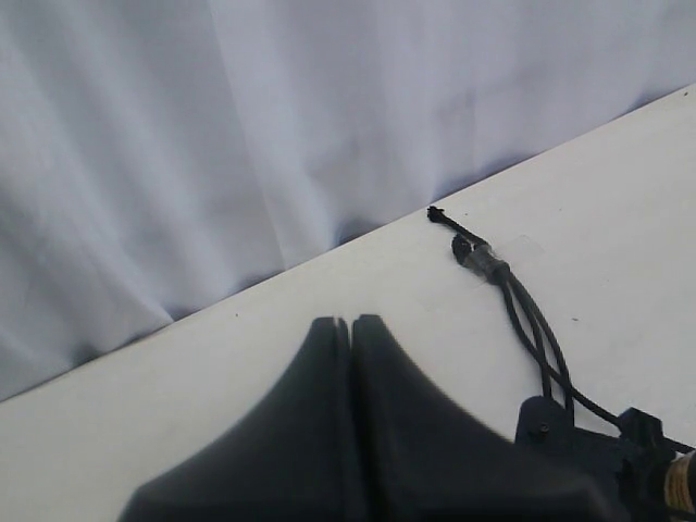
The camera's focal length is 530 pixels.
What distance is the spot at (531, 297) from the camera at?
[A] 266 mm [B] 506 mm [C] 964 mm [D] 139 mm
B

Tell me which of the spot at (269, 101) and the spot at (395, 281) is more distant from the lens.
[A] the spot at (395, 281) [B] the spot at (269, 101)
A

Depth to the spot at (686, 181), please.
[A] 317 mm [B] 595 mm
B

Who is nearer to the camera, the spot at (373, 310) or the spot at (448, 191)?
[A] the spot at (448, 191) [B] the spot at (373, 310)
B

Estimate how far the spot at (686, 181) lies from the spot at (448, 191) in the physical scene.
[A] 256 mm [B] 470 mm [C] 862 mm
A

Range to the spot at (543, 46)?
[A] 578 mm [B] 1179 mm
A

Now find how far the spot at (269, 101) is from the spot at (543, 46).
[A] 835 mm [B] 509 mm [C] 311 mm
C

